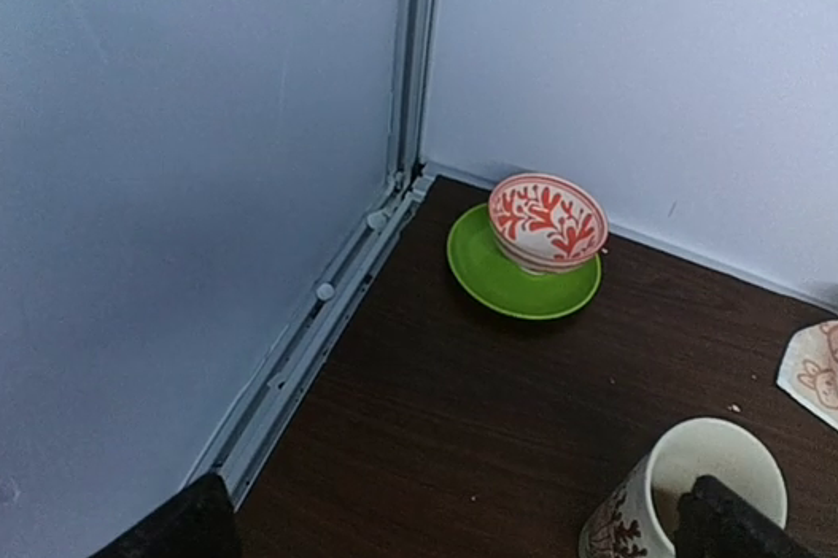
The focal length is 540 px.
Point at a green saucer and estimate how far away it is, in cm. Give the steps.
Pixel: (519, 293)
Edge pixels: (448, 239), (587, 302)
Apparent span = sqrt((587 - 448)^2 + (302 - 239)^2) = 153 px
Actual span ≈ 14.4 cm
Depth = focal length * actual span / apparent span = 540 * 14.4 / 153 = 50.8 cm
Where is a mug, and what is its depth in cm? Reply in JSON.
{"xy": [627, 554], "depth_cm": 25.8}
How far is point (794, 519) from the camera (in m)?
0.354
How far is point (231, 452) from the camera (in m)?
0.393
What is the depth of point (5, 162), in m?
0.158
